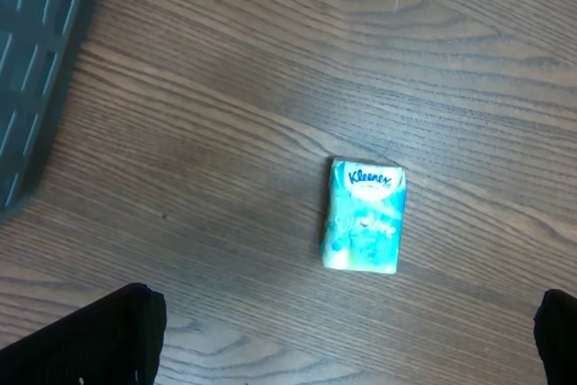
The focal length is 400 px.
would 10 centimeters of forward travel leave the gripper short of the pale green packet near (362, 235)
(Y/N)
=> Y
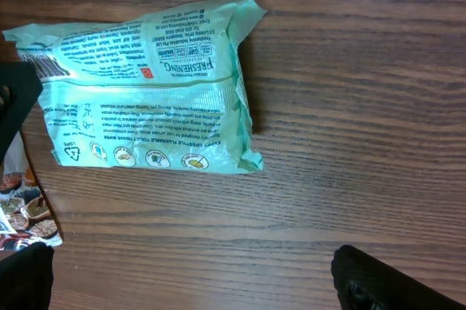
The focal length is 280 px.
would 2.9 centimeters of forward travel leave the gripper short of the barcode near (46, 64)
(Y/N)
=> Y
